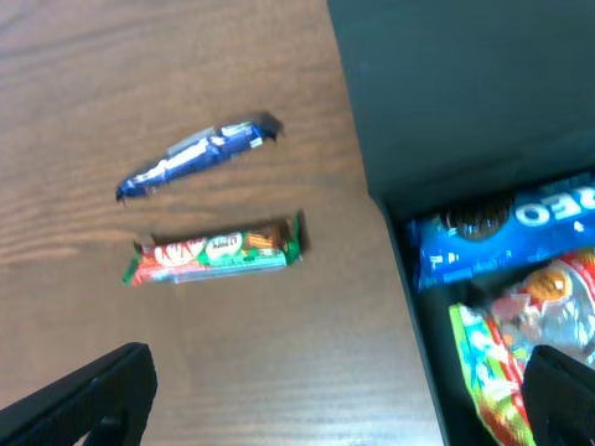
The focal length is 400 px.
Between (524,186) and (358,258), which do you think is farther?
(358,258)

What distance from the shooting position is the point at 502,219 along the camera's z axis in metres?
0.219

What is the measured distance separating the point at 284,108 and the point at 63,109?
0.756 ft

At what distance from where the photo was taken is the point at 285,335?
29.3 cm

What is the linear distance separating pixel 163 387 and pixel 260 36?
29.8 centimetres

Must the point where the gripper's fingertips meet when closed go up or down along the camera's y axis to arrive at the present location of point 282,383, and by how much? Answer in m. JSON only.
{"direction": "down", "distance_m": 0.080}

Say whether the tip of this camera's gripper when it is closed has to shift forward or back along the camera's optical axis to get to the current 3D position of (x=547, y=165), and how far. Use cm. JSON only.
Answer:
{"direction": "forward", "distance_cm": 11.1}

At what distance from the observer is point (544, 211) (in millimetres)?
212

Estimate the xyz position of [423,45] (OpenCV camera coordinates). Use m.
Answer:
(0.088, -0.124, 0.272)

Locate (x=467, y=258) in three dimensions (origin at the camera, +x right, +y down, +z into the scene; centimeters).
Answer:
(9.8, 2.0, 22.3)

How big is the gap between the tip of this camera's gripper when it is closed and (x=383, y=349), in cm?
18.9

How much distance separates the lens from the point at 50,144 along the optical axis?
0.407m

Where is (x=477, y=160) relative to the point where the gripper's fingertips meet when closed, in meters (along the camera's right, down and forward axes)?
(0.084, -0.066, 0.103)

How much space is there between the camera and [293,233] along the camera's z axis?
29.5cm

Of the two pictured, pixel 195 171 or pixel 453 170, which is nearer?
pixel 453 170

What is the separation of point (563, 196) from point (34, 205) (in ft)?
1.430

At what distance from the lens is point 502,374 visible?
21.4 centimetres

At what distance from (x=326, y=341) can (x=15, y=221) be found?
32.0 cm

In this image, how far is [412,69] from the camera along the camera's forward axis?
259 mm

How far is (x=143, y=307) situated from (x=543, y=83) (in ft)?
1.062

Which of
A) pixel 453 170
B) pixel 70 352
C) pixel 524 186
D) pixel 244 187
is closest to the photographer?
pixel 453 170

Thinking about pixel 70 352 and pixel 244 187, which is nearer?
pixel 244 187

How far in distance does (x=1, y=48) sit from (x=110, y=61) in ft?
0.489

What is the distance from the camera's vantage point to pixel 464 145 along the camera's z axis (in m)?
0.205

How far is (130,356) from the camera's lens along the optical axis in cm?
9.1

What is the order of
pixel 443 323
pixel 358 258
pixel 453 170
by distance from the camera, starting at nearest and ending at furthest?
pixel 453 170, pixel 443 323, pixel 358 258

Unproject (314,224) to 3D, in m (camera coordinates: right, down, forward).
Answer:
(0.013, 0.001, 0.303)
